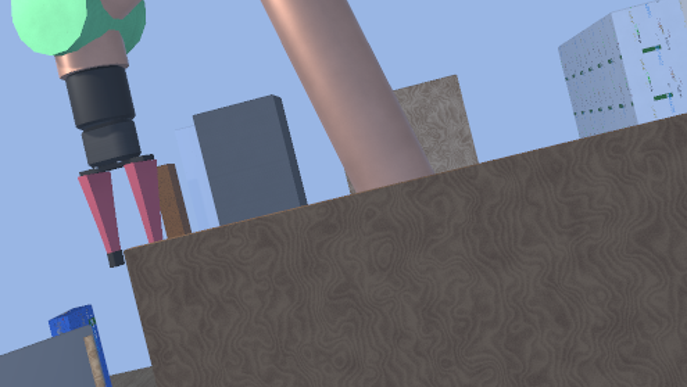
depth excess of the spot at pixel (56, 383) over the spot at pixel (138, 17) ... 1.377 metres
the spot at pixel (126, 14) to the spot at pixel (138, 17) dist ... 0.032 metres
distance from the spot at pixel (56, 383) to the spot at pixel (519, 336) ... 1.973 metres
